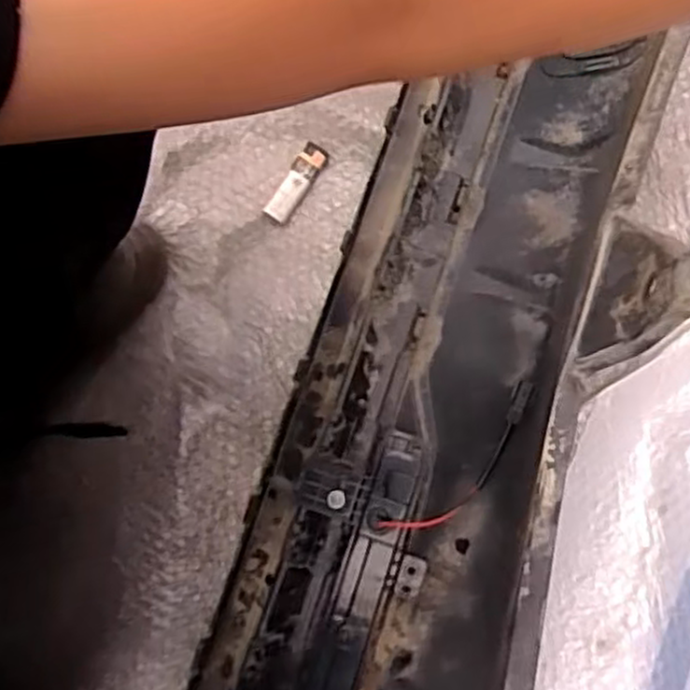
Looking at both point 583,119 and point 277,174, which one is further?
point 277,174

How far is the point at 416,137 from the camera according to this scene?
640 mm

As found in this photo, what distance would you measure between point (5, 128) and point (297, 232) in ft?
1.51

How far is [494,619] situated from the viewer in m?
0.55

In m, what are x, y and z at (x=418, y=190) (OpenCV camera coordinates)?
(0.065, -0.136, 0.631)

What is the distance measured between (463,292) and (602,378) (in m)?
0.14

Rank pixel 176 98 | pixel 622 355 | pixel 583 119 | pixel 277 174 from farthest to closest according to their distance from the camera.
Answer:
pixel 277 174, pixel 583 119, pixel 622 355, pixel 176 98

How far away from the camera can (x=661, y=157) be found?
2.123ft

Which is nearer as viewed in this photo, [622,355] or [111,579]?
[622,355]

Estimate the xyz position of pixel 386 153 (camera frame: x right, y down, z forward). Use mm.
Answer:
(37, -172, 647)

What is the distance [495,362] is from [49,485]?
0.38 m

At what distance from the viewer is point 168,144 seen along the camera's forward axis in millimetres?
672

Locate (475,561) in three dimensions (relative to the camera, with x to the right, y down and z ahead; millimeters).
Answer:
(103, 164, 588)

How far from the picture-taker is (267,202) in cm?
66.8

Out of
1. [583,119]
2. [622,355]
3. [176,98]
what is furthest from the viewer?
[583,119]

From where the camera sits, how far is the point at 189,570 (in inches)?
25.12

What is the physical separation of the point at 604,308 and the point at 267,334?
1.026 ft

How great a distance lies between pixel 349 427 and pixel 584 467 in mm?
201

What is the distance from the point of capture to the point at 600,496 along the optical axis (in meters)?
0.63

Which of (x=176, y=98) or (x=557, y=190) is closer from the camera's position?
(x=176, y=98)

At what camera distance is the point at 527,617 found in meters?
0.41

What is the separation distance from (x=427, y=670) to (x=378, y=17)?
505mm

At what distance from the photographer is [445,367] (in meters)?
0.65
